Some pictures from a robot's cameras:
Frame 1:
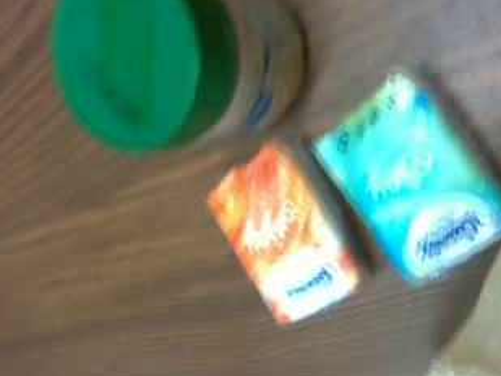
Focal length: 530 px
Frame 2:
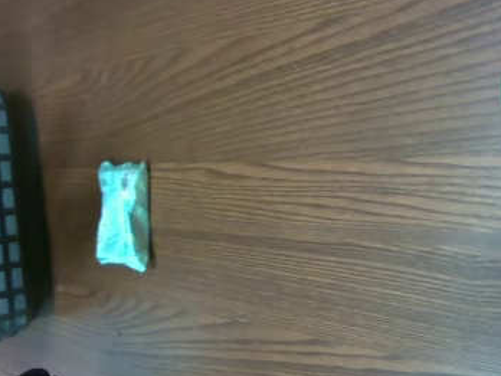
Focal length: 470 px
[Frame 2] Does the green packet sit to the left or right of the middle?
left
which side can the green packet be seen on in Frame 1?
right
